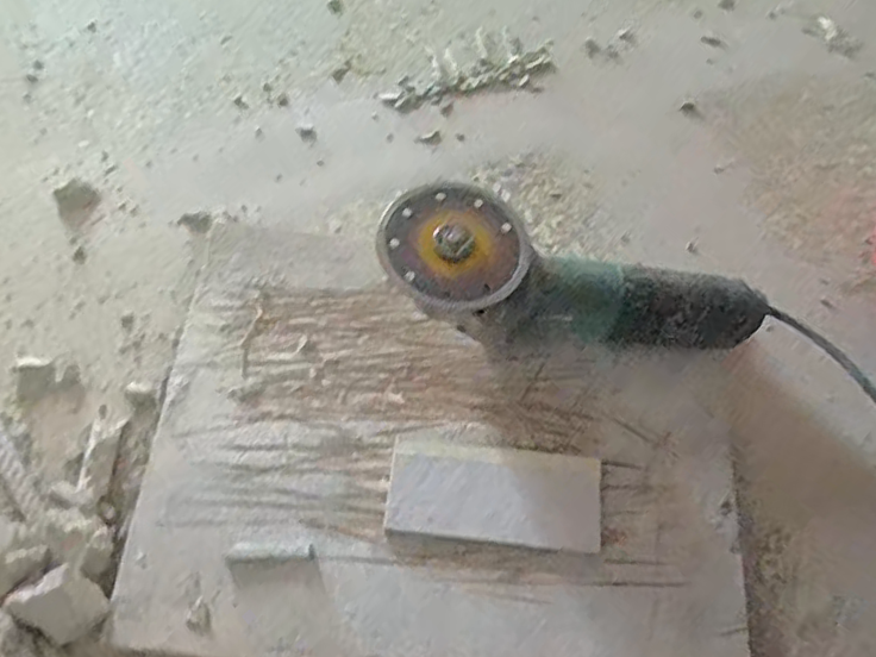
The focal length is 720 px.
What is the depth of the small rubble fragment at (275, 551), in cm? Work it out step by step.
Edges: (226, 553), (314, 552)
True size ≈ 6.0 cm
Size in the image = √((314 - 226)² + (553 - 552)²) = 88 px
Depth = focal length × true size / size in the image = 720 × 6.0 / 88 = 49.1 cm
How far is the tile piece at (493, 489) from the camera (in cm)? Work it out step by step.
Edges: (388, 484), (601, 508)
True size ≈ 15.1 cm
Size in the image = √((601 - 388)² + (508 - 484)²) = 214 px
Depth = focal length × true size / size in the image = 720 × 15.1 / 214 = 50.8 cm
